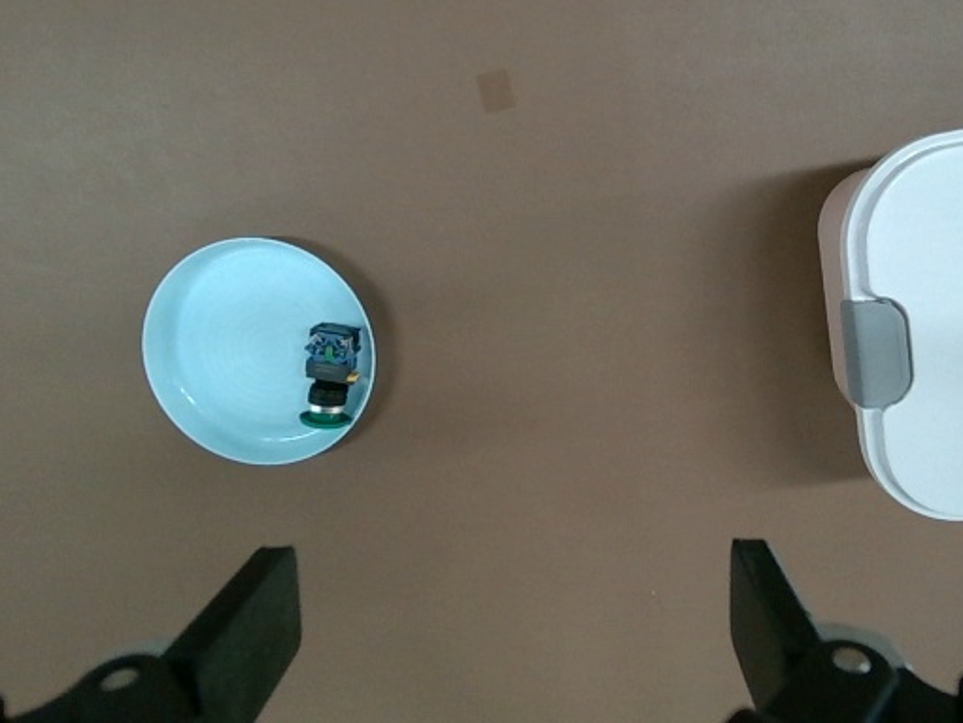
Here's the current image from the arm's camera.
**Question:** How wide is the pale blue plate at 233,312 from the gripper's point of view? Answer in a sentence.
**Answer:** I'd say 18.4 cm.

